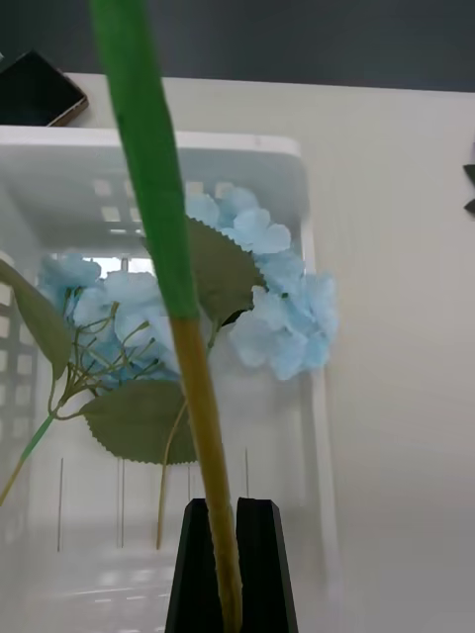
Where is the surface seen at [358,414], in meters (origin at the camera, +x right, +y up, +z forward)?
(0.120, -0.096, 0.378)

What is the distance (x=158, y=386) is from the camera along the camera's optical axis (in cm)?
32.0

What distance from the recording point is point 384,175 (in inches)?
17.29

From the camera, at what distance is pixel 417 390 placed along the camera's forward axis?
0.391 meters

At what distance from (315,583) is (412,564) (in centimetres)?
9.3

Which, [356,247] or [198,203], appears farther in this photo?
[356,247]

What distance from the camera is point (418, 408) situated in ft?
1.268

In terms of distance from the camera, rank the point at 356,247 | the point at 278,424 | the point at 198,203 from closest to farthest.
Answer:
the point at 198,203
the point at 278,424
the point at 356,247

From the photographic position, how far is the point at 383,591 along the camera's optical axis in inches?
13.71

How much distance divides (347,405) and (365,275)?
137 mm

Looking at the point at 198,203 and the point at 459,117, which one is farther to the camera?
the point at 459,117

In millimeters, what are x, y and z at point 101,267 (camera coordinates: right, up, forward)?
(-117, 43, 339)

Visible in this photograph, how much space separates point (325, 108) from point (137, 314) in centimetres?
33.3

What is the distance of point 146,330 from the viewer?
309 mm

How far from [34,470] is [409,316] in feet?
1.262

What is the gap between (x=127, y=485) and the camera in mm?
334

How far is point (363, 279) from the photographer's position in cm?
40.9

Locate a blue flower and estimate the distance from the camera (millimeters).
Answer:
[135, 289], 310 millimeters
